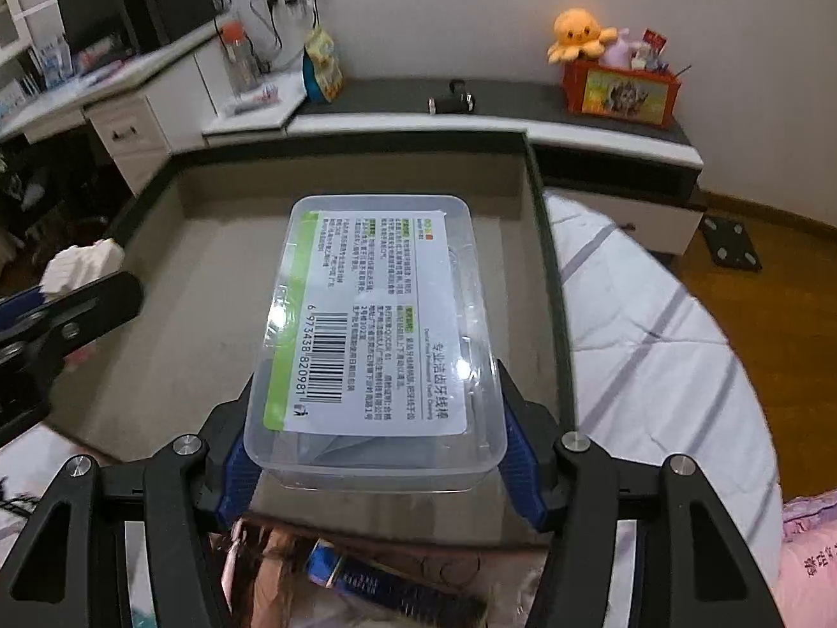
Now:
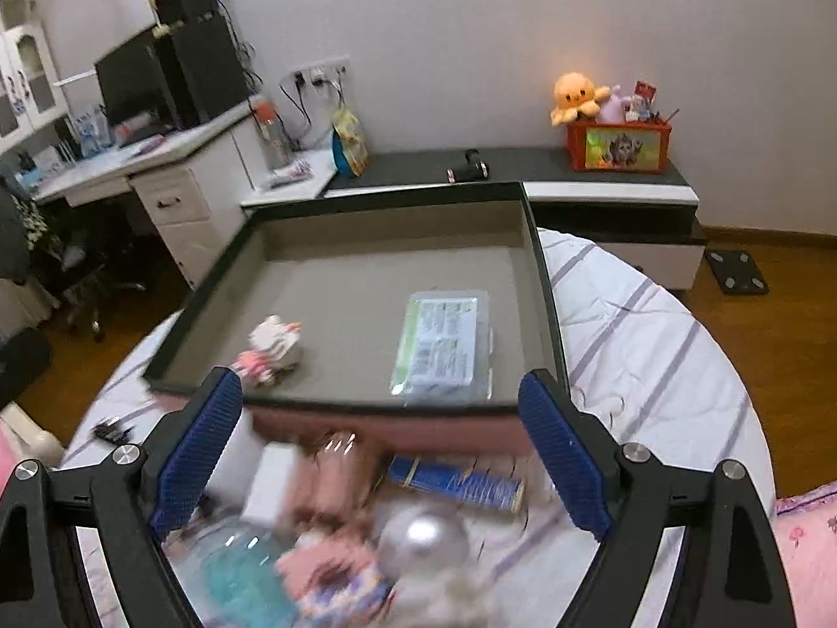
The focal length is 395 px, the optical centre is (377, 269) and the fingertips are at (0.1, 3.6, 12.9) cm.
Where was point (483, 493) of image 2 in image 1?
[431, 610]
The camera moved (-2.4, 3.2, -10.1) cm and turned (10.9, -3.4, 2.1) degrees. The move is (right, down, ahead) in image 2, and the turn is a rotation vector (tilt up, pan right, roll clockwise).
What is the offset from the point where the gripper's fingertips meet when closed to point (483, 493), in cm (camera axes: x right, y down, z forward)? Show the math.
Match in image 1: (431, 610)
Lens distortion: too large to triangulate
Depth ≈ 18.3 cm
Right of the camera ≈ 5.7 cm
Down from the camera ≈ 12.1 cm
From the fingertips = (right, down, depth) - fingertips = (5.7, 12.1, 18.3) - (0.1, 3.6, 12.9) = (5.6, 8.5, 5.4) cm
Is that point where the fingertips would close? no
